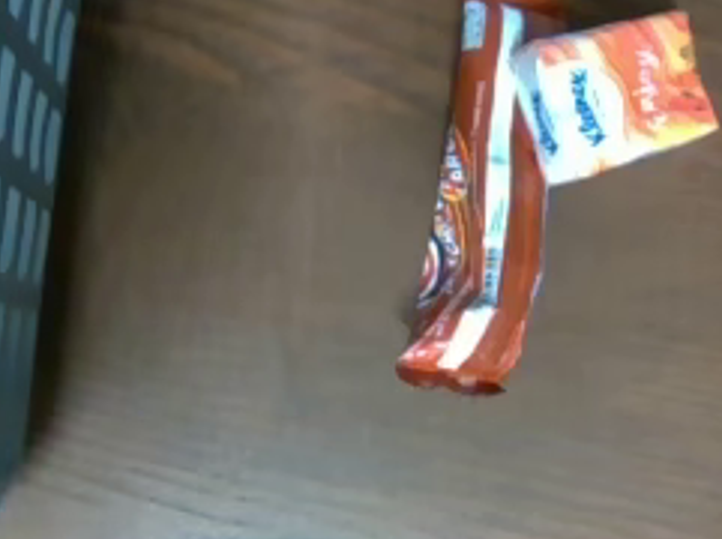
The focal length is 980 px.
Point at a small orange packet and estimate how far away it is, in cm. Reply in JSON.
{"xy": [612, 100], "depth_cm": 36.4}
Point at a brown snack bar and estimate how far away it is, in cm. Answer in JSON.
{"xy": [486, 226], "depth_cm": 37.6}
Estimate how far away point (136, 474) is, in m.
0.40
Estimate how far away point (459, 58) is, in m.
0.39
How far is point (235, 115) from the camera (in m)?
0.40
